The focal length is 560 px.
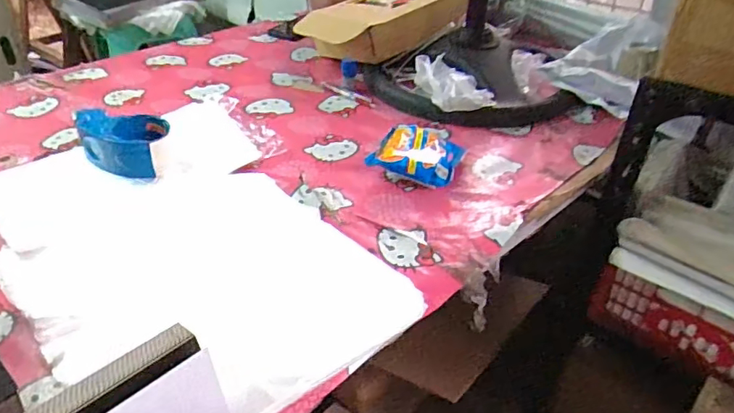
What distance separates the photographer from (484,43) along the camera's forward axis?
100.4cm

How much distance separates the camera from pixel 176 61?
3.624ft

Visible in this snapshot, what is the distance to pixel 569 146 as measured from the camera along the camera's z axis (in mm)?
851

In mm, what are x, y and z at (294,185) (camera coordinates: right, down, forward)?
(-98, -29, 753)

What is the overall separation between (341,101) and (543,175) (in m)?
0.374

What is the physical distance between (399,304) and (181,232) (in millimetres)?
286

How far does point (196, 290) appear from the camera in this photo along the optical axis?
583 millimetres

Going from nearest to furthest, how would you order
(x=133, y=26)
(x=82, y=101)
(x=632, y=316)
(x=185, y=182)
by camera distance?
(x=185, y=182) → (x=632, y=316) → (x=82, y=101) → (x=133, y=26)

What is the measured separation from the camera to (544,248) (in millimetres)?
1006

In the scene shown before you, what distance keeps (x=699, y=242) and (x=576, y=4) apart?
60.2cm

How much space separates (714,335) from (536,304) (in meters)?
0.315

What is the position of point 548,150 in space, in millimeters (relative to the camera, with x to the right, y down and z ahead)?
(276, -85, 844)

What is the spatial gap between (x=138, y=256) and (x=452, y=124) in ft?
1.712

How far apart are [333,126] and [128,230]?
14.42 inches

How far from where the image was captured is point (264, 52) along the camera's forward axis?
1.165 m

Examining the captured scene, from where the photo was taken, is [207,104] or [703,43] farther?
[207,104]

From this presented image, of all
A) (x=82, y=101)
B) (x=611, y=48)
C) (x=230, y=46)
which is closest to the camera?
(x=82, y=101)

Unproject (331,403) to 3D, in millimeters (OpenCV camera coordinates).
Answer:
(-72, 402, 1135)

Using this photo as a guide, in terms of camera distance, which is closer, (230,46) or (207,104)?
(207,104)

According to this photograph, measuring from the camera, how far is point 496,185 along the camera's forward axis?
0.769m

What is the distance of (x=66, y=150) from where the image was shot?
0.817 m

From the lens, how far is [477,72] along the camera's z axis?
0.959 meters

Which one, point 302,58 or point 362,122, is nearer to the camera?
point 362,122
